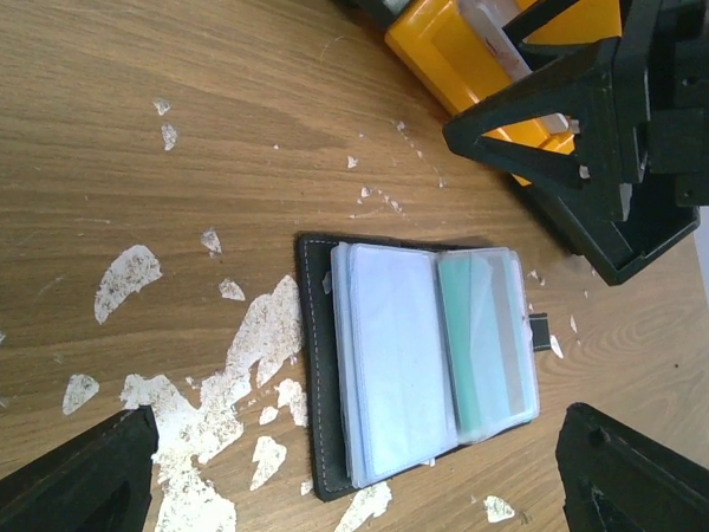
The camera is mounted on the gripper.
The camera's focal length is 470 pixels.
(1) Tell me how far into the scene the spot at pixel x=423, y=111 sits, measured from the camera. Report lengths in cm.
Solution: around 25.9 centimeters
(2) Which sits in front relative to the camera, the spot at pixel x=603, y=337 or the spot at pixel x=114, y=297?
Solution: the spot at pixel x=114, y=297
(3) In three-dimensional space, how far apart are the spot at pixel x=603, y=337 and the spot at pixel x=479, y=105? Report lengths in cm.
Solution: around 26.0 centimeters
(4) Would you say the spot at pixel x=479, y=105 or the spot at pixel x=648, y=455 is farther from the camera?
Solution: the spot at pixel x=479, y=105
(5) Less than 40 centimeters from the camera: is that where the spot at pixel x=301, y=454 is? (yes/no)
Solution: yes
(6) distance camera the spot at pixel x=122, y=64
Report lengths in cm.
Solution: around 15.5 centimeters
